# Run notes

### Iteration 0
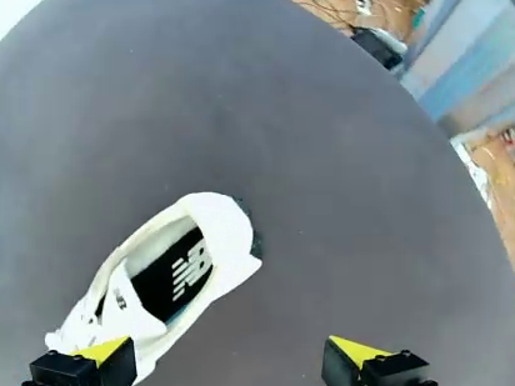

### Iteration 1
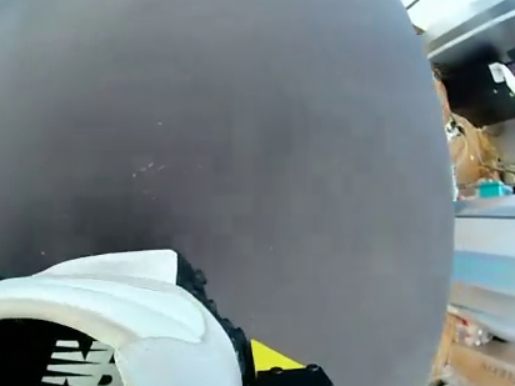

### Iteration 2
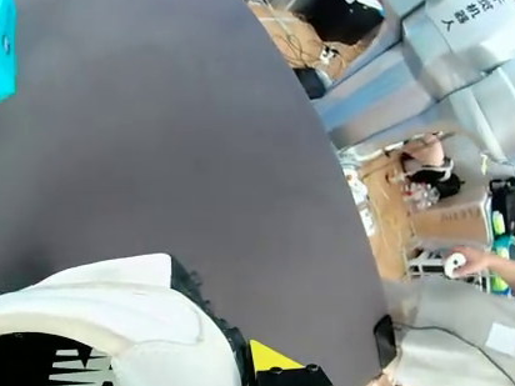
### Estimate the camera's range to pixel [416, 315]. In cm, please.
63.7

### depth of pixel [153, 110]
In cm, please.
47.1

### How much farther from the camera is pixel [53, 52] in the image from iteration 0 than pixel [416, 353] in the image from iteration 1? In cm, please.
10.4

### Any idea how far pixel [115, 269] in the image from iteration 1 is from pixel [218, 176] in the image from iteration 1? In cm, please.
10.5

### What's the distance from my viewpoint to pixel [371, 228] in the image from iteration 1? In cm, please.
22.5

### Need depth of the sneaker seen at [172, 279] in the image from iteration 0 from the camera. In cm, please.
21.9

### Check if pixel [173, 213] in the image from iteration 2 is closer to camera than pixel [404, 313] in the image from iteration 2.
Yes.

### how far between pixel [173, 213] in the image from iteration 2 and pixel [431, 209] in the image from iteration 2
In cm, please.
204.2

